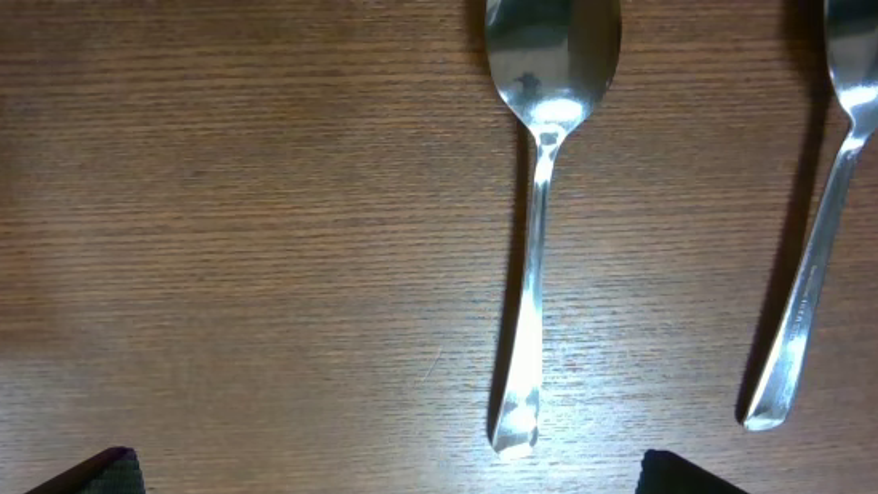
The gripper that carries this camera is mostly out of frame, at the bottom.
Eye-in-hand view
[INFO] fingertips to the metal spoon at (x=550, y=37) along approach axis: 4 in
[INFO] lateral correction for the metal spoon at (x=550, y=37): Right
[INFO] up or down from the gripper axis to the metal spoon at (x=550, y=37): Up
